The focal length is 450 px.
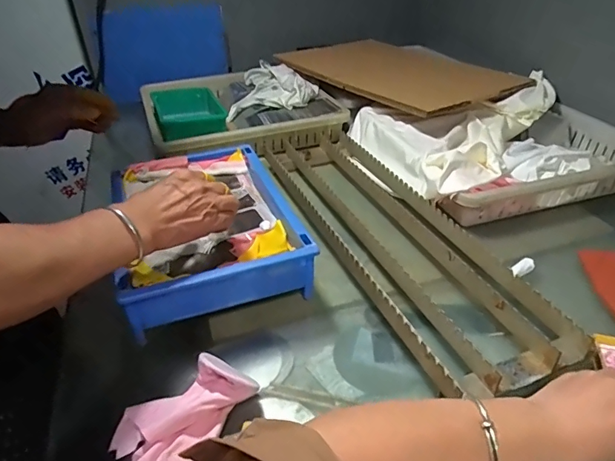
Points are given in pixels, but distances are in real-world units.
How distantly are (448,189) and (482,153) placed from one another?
0.09 metres

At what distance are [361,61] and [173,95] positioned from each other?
1.722 feet

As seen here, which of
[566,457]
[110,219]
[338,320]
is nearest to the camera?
[566,457]

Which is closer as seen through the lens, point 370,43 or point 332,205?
point 332,205

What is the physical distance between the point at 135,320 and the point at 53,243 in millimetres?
156

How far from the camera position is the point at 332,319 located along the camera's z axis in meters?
0.55

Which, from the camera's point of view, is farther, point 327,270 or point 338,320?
point 327,270

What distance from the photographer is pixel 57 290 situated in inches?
13.17

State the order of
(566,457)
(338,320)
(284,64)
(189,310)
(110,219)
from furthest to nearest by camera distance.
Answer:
(284,64) → (338,320) → (189,310) → (110,219) → (566,457)

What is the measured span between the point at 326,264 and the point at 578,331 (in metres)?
0.30

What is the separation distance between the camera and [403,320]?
1.514ft

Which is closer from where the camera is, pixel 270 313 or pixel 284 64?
pixel 270 313

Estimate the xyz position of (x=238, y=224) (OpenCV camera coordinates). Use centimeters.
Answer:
(-9.3, -0.8, 60.5)

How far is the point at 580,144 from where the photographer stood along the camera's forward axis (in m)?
0.89

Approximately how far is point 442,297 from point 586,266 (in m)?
0.21

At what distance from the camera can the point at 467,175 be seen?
67.3 cm

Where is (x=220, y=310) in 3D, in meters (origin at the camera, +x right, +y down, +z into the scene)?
(-0.098, 0.090, 0.511)

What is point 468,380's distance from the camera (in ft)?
1.43

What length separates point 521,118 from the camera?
87.7cm

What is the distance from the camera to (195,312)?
0.50m

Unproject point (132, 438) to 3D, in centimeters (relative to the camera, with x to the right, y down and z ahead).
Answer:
(-15.6, 18.6, 40.4)

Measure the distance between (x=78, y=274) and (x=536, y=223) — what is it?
66.0 centimetres

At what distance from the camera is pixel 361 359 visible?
0.49 metres
